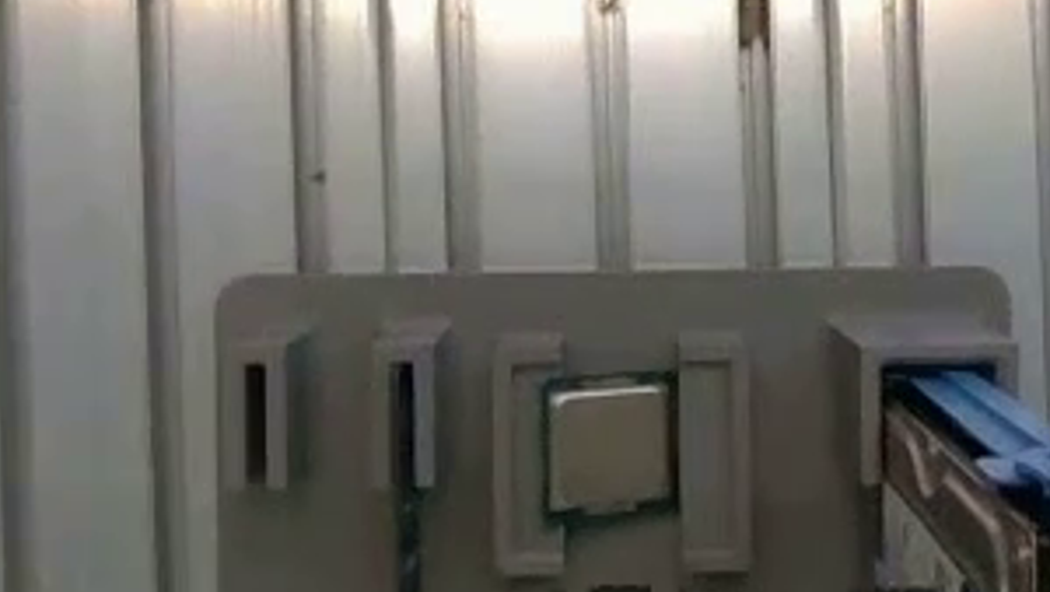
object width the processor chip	0.031 metres
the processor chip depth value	0.352 metres
